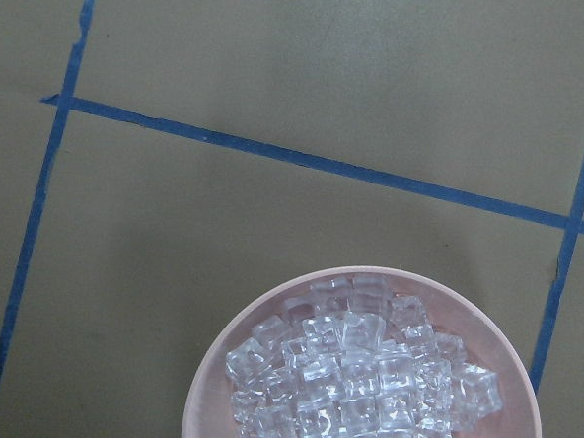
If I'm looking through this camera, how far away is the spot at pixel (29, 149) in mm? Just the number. 357
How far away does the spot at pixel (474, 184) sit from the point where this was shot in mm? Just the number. 351
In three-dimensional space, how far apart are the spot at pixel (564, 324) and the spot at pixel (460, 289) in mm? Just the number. 84
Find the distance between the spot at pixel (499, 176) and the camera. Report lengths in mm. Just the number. 351
